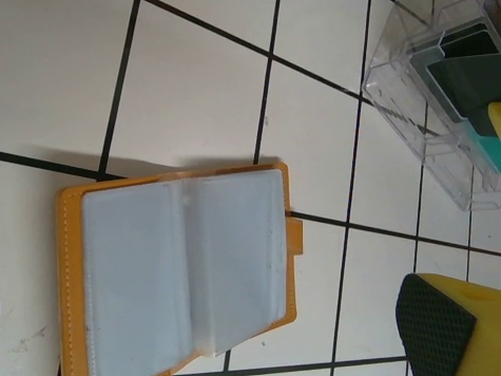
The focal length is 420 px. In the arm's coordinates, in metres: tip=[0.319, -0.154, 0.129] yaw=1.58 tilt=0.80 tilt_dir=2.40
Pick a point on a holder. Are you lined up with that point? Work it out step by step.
Holder: at (172, 276)
Going straight down, the gripper lands at: (59, 239)
Error right in the image ≈ 0.064 m
Error up in the image ≈ -0.026 m
Image right, in the arm's axes = (cos(yaw), sin(yaw)) = (cos(1.58), sin(1.58)) = (-0.009, 1.000)
Image up, in the arm's axes = (-sin(yaw), cos(yaw)) = (-1.000, -0.009)
Move = error right · image right + error up · image up = 0.064 · (-0.009, 1.000) + (-0.026) · (-1.000, -0.009) = (0.025, 0.064) m
New position = tip + move = (0.319, -0.154) + (0.025, 0.064) = (0.344, -0.090) m
Distance to move = √(0.025² + 0.064²) = 0.069 m
Lined up (within 0.02 m)? 0.069 ≥ 0.02, so no
